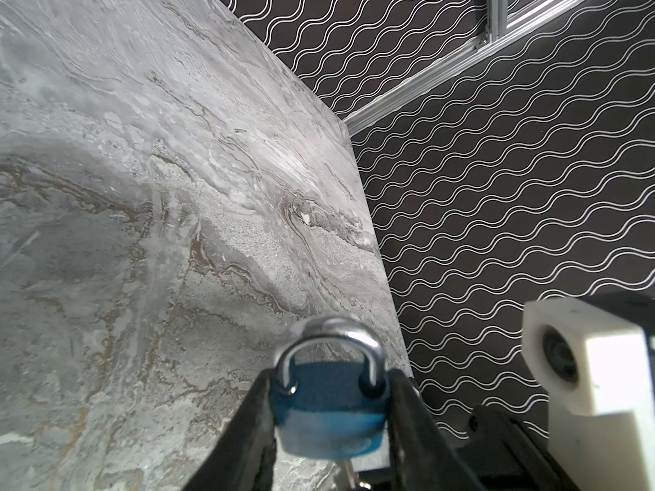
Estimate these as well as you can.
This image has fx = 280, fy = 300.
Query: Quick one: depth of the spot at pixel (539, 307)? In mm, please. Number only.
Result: 112
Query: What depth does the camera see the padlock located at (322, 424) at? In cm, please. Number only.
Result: 8.2
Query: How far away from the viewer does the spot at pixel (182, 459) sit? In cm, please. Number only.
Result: 19.9
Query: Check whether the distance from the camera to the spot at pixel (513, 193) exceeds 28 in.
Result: no
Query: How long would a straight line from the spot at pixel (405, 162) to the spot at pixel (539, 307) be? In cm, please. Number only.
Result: 64.7
